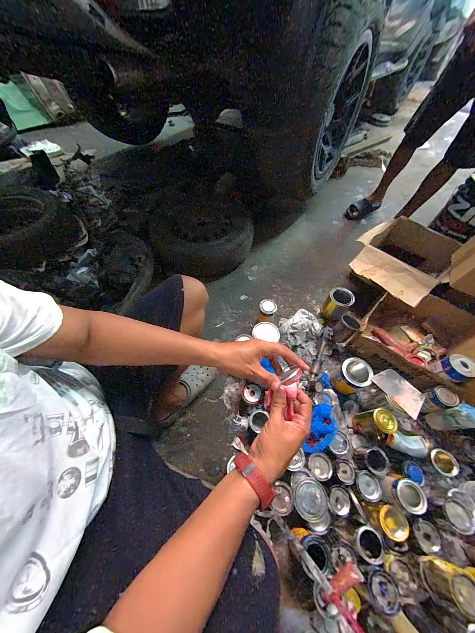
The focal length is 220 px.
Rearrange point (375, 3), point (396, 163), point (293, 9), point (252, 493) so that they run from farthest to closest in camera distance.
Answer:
1. point (396, 163)
2. point (375, 3)
3. point (293, 9)
4. point (252, 493)

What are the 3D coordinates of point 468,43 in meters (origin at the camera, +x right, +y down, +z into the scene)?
(0.838, -0.991, 0.783)

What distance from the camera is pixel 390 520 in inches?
23.47

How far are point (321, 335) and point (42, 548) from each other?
0.923 meters

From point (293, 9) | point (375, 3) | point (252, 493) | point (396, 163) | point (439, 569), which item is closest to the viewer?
point (252, 493)

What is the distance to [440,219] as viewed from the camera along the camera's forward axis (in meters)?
1.195

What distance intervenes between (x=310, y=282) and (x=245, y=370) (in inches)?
35.88

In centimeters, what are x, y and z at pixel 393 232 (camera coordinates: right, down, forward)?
(84.6, -45.9, 117.2)

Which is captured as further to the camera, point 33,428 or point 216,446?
point 216,446

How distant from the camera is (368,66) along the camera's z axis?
3.220 feet

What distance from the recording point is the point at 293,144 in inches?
40.63

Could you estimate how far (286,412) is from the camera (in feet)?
1.231

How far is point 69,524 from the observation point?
0.883 ft

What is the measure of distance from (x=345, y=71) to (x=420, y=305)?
1.006 metres

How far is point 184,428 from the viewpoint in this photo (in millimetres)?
778

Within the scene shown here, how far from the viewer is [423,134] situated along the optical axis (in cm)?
104.8

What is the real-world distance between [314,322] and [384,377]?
1.112ft

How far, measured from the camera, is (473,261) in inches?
32.35

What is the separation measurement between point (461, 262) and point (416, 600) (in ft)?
3.624

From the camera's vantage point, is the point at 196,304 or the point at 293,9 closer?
the point at 196,304

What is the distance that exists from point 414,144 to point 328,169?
414 millimetres

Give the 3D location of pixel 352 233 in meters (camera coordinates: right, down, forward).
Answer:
(0.739, -0.535, 1.390)
